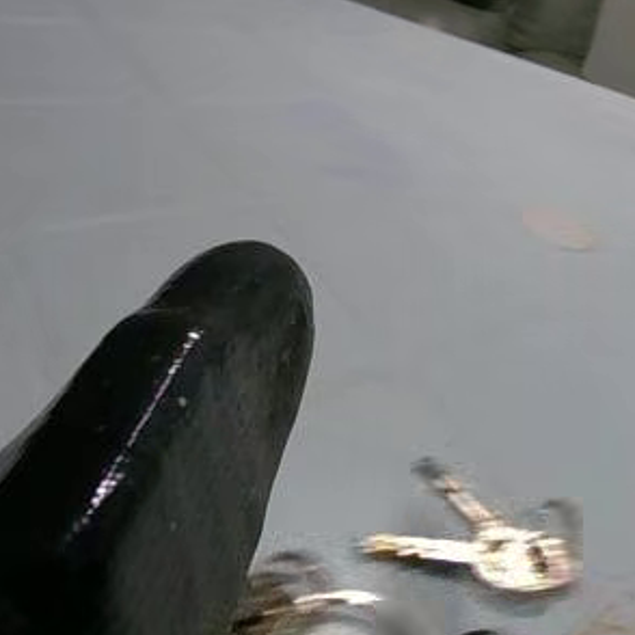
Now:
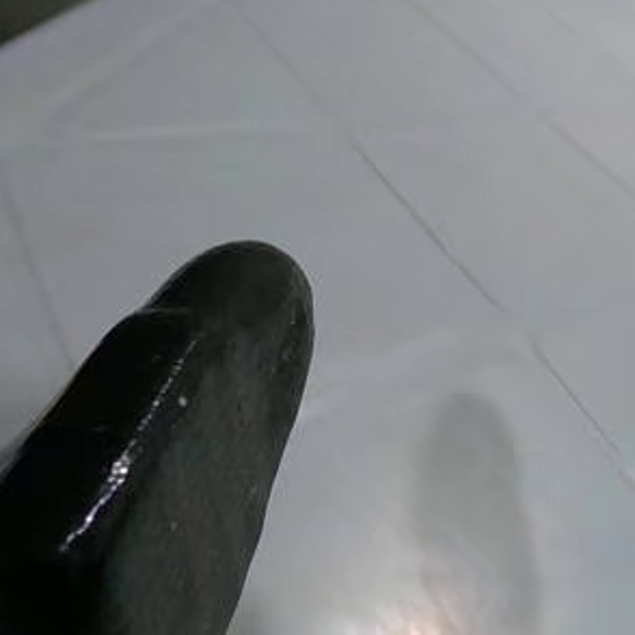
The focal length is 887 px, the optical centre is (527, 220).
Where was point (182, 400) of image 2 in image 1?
on the gripper
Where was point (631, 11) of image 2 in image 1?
[386, 45]
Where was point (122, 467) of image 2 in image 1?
on the gripper
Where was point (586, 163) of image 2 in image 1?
[225, 141]
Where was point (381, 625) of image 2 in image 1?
out of view
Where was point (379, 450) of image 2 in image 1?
out of view
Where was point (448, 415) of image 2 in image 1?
out of view
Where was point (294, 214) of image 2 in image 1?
out of view
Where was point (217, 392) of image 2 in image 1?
on the gripper
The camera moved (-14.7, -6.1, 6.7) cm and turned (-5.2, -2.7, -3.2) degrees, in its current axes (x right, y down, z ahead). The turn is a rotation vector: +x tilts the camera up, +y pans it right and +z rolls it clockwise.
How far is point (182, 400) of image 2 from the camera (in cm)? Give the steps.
In image 1: it moves with the camera, so can't triangulate
Depth ≈ 6.8 cm
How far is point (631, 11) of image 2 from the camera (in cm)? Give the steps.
In image 1: (386, 45)
Lens distortion: small
Corrected for the turn = (386, 45) rotated by (5.2, 2.7, 3.2) degrees = (438, -46)
Parallax in x = 438 - 631 = -193 px
Pixels from centre = 438 - 527 = -89 px
Depth = (focal length × move right - pixels from centre × move ahead) / parallax = (887 × (-14.7) - (-89) × 6.7) / (-193) = (-13038.9 - (-596.3)) / (-193) = -12442.6 / (-193) = 64.5 cm
